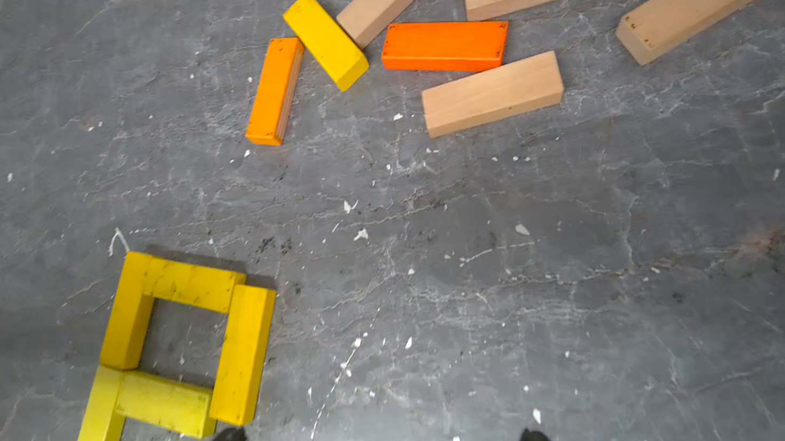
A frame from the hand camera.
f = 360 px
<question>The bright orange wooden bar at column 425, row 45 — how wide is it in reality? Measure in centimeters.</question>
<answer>The breadth of the bright orange wooden bar at column 425, row 45 is about 3.3 cm.</answer>
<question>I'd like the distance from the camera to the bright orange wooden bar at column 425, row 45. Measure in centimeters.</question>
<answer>Measured from the camera, the bright orange wooden bar at column 425, row 45 is 26.5 cm away.</answer>
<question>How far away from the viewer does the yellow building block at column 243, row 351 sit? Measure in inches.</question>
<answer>The depth of the yellow building block at column 243, row 351 is 10.2 in.</answer>
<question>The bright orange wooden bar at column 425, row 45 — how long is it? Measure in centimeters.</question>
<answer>The actual length of the bright orange wooden bar at column 425, row 45 is close to 8.9 cm.</answer>
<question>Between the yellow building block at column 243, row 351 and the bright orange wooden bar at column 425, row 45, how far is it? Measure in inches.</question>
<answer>Measured point to point, the bright orange wooden bar at column 425, row 45 and the yellow building block at column 243, row 351 are 9.8 in apart.</answer>
